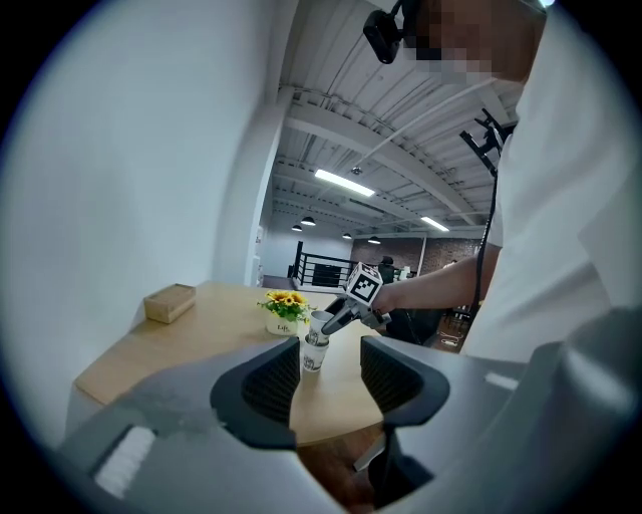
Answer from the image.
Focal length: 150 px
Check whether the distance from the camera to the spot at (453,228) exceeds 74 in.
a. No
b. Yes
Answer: b. Yes
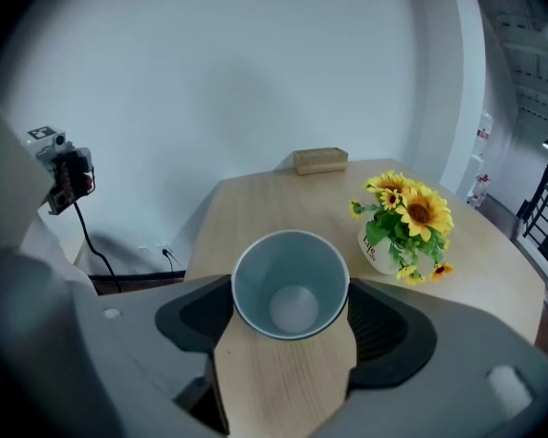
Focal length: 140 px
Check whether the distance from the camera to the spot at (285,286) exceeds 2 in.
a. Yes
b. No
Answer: a. Yes
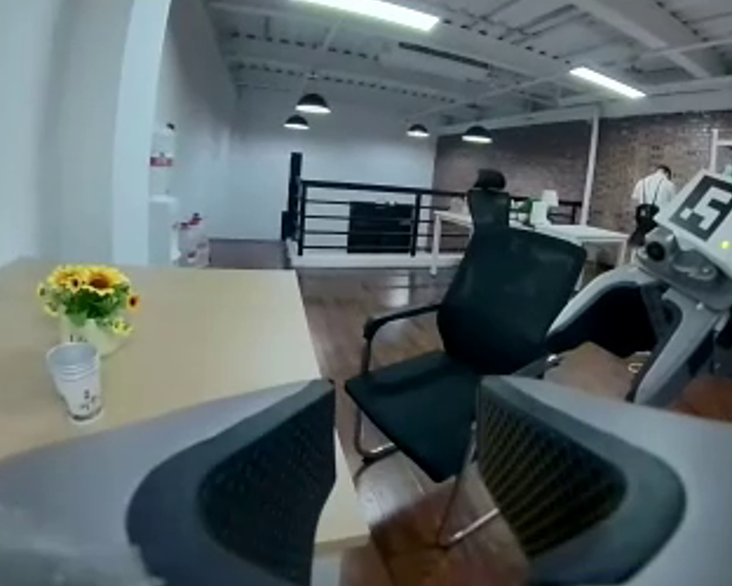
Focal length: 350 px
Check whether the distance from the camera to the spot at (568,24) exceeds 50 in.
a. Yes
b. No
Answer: a. Yes
